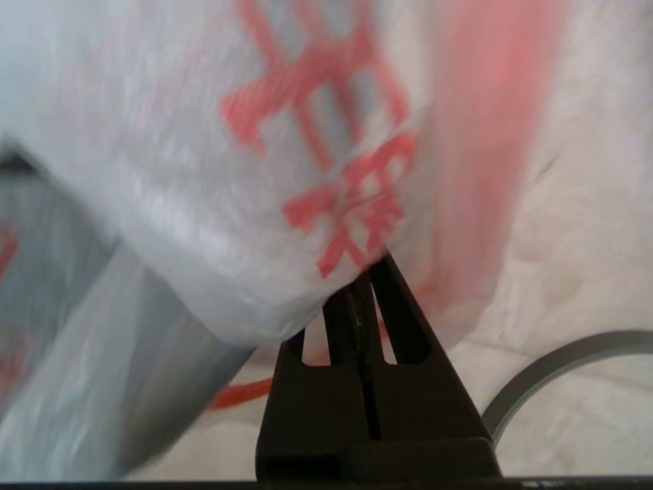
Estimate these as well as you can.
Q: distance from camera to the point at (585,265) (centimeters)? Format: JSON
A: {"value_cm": 35}
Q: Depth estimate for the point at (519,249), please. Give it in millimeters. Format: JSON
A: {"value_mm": 353}
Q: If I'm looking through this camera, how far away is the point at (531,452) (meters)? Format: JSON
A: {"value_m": 0.40}
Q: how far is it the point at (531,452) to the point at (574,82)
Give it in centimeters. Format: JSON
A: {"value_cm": 31}
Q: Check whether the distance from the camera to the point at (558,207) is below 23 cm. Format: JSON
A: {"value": false}
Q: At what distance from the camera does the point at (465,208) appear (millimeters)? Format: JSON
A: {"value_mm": 318}
